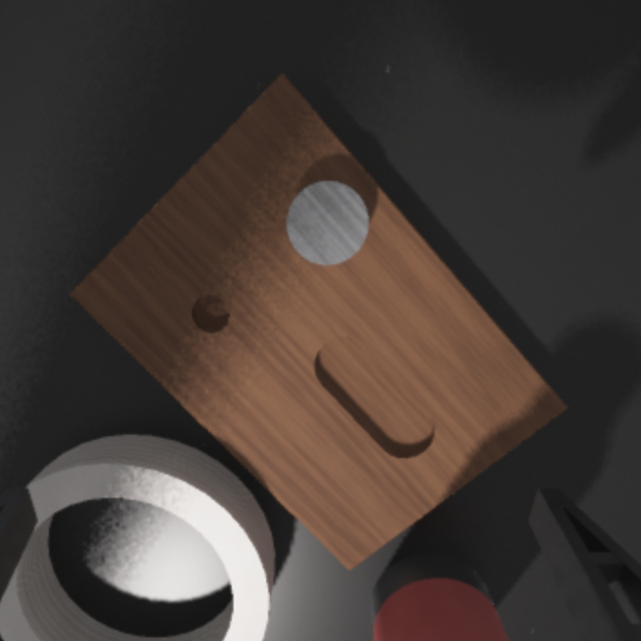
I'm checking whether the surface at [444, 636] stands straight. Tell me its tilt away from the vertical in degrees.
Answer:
0°
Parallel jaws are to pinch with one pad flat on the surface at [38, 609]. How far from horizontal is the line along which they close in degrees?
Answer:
0°
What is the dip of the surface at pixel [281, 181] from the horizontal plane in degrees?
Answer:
0°
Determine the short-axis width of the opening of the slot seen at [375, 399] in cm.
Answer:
2 centimeters
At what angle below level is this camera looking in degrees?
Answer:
78°
